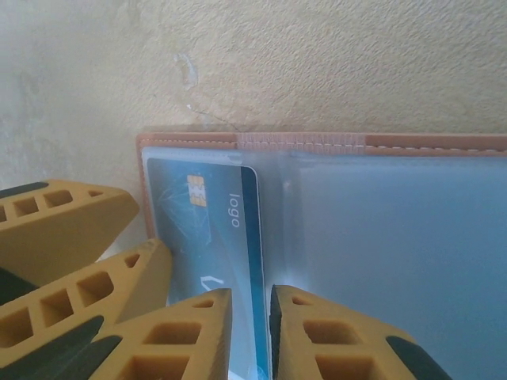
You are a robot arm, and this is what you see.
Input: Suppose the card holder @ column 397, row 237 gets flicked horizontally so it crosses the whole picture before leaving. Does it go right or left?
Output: left
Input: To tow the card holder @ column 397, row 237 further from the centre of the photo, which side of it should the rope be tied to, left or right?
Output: right
